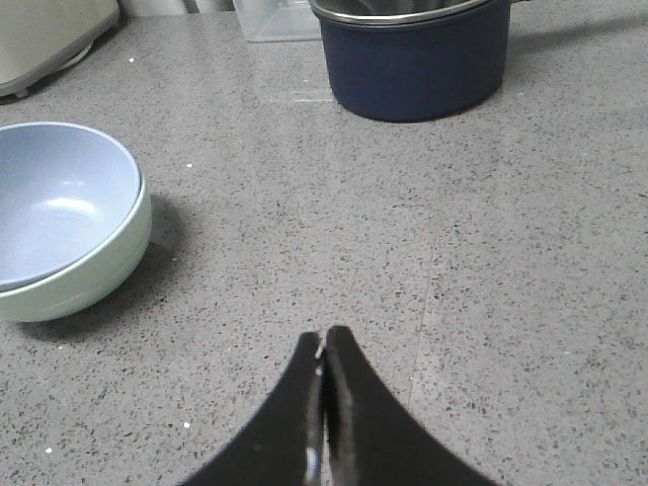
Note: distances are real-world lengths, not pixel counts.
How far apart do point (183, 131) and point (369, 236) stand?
229 millimetres

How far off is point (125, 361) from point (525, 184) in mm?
283

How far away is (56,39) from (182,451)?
558 mm

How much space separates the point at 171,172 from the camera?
0.42m

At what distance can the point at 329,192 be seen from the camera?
1.226 ft

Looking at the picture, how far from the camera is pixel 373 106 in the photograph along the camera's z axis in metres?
0.43

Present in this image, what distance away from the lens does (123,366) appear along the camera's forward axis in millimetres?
290

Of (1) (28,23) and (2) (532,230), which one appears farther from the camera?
(1) (28,23)

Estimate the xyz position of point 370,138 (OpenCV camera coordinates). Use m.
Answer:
(0.041, -0.078, 0.416)

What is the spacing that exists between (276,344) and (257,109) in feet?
0.87

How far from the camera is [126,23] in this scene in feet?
2.26

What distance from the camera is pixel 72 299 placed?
28.9 centimetres

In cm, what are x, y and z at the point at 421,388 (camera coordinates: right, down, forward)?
(5.1, 7.9, 25.2)

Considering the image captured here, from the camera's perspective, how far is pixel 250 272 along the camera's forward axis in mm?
327

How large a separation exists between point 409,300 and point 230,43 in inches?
16.92

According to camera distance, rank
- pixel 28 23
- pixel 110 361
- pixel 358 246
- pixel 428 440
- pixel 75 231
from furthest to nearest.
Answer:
1. pixel 28 23
2. pixel 75 231
3. pixel 358 246
4. pixel 110 361
5. pixel 428 440

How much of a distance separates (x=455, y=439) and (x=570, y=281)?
4.59 inches

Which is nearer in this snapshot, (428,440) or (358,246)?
(428,440)

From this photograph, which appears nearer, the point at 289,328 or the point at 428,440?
the point at 428,440

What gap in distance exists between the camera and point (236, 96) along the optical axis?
0.50 meters

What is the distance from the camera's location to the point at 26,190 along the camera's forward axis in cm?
35.8

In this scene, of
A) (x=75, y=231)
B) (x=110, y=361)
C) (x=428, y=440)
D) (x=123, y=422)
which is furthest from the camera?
(x=75, y=231)

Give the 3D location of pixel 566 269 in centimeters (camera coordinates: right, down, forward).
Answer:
(14.2, 2.2, 29.1)
